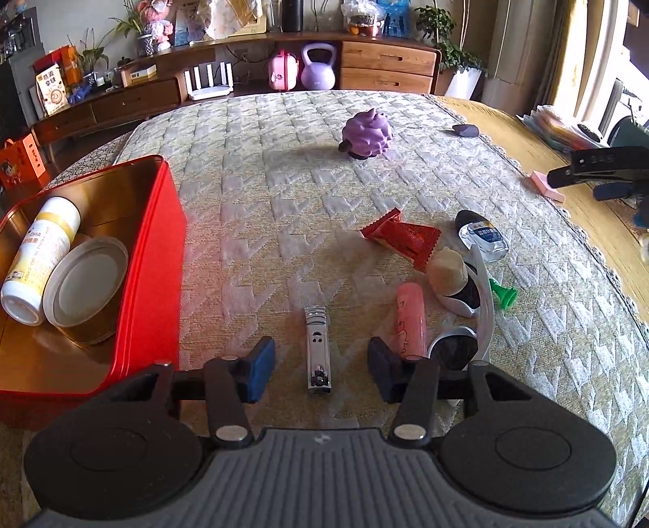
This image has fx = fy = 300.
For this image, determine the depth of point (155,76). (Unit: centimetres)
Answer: Close to 121.3 cm.
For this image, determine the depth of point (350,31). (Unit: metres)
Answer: I'd estimate 1.246 m.
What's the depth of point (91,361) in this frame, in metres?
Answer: Looks like 0.152 m.
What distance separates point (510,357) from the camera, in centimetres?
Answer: 16.4 cm from the camera.
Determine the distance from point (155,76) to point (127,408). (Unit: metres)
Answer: ~1.792 m
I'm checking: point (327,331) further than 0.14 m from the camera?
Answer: Yep.
